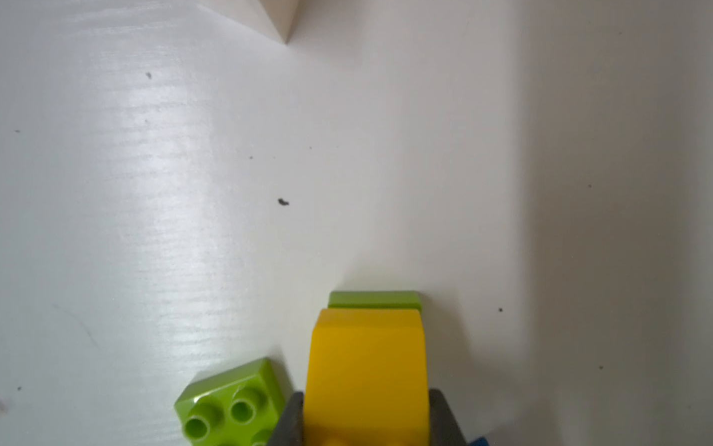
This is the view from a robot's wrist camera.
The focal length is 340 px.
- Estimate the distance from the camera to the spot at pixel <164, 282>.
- 0.112 m
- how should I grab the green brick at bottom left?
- Pinch its opposite flat sides, aligned to its tilt
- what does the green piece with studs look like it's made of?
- Hard, glossy plastic
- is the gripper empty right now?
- No, it has a yellow brick between its fingers.
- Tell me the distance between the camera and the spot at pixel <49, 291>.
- 0.111 m
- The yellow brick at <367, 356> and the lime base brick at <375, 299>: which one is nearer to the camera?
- the yellow brick
